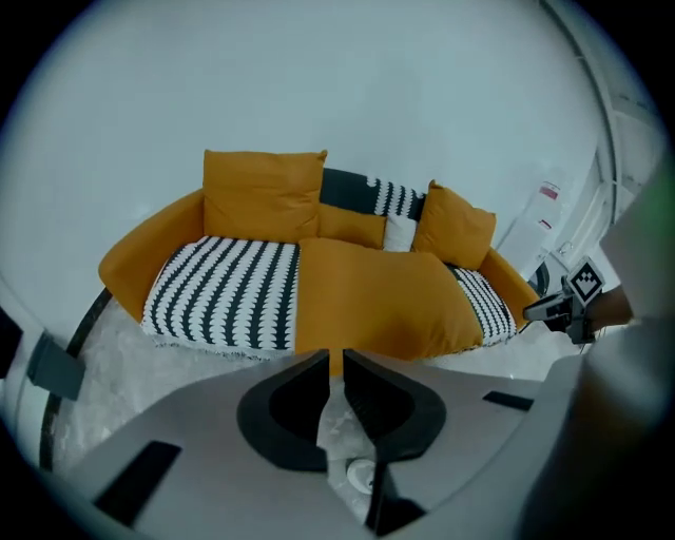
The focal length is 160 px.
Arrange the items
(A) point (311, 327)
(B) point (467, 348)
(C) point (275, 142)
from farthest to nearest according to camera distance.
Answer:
1. (C) point (275, 142)
2. (B) point (467, 348)
3. (A) point (311, 327)

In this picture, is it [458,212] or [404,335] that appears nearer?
[404,335]

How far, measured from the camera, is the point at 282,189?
51.2 centimetres

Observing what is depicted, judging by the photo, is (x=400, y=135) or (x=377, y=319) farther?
(x=400, y=135)

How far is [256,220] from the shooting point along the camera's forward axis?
22.06 inches

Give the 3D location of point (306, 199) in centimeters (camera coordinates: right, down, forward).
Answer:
(-10.9, -26.3, 55.0)

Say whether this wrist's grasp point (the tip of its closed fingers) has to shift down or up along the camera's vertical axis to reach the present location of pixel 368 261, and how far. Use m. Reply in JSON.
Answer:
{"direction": "up", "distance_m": 0.083}

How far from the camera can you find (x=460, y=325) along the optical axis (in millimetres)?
339

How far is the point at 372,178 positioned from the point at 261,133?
1.849ft

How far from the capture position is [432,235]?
2.186ft

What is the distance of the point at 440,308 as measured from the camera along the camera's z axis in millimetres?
358

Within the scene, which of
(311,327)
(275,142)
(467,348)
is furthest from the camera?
(275,142)

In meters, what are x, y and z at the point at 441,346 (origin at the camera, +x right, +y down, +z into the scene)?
(0.250, 0.179, 0.317)

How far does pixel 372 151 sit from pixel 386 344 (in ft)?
2.593

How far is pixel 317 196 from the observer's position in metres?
0.581

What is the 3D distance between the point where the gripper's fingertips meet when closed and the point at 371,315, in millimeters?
222

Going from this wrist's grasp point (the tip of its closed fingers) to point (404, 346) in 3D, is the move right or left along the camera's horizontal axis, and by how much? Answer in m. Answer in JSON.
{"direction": "right", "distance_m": 0.134}

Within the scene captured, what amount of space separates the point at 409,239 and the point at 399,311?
51.8cm

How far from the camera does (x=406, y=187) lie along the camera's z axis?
74.3cm

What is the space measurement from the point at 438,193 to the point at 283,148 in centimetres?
73.0

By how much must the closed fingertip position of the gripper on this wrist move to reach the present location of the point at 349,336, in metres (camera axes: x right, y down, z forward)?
(0.018, 0.071, 0.176)

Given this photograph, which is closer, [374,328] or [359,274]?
[374,328]

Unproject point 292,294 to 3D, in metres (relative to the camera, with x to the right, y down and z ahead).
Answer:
(-0.122, 0.067, 0.438)

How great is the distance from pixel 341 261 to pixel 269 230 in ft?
1.117

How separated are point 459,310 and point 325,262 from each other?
0.388 m

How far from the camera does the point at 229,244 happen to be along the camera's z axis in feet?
1.849

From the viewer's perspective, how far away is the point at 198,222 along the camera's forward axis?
0.539m
